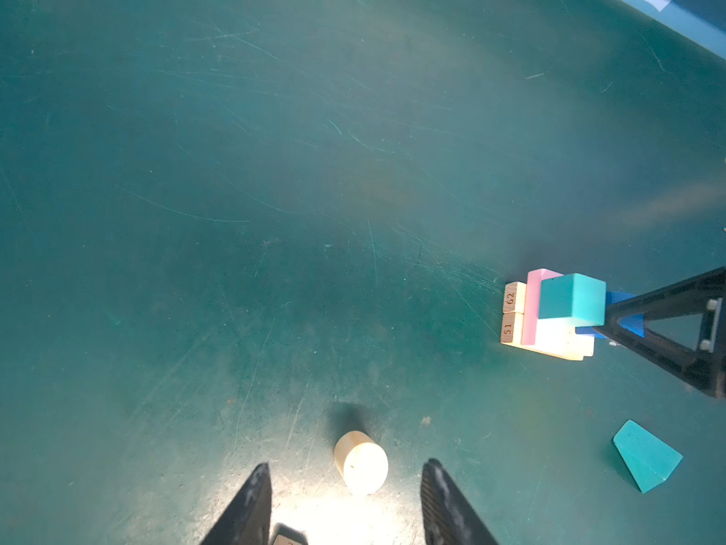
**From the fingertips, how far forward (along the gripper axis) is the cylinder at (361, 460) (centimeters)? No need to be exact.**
7 cm

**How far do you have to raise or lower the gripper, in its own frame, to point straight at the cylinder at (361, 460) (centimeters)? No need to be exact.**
9 cm down

